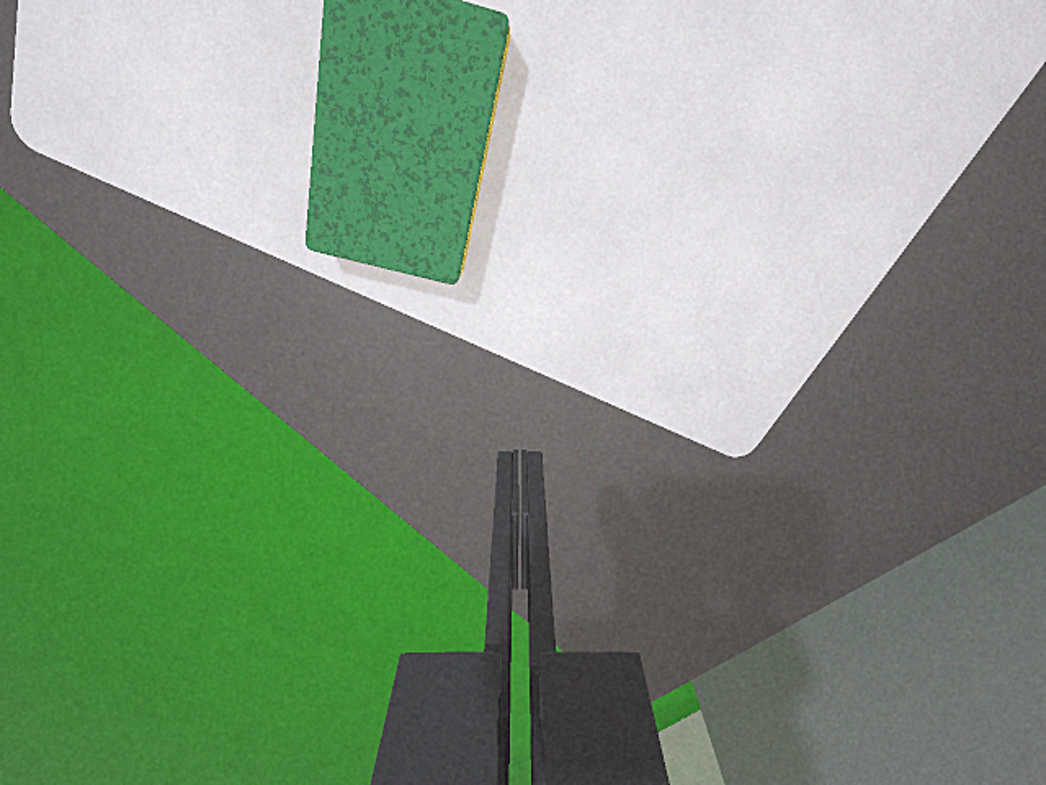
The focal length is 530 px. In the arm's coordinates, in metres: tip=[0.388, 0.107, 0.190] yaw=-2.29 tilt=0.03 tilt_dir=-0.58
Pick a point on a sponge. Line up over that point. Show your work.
Sponge: pixel (402, 131)
Where the gripper would land: (520, 321)
Gap right in the picture ~ -0.046 m
Gap up in the picture ~ 0.082 m
Picture right, in the arm's axes = (cos(yaw), sin(yaw)) = (cos(-2.29), sin(-2.29)) = (-0.659, -0.752)
Picture up, in the arm's axes = (-sin(yaw), cos(yaw)) = (0.752, -0.659)
Move = gap right * picture right + gap up * picture up = -0.046 * (-0.659, -0.752) + 0.082 * (0.752, -0.659) = (0.092, -0.019) m
Target = tip + move = (0.388, 0.107) + (0.092, -0.019) = (0.480, 0.088) m
Distance to move = sqrt(0.092**2 + (-0.019)**2) = 0.094 m
Lined up before moving (within 0.02 m)? 0.094 >= 0.02, so no
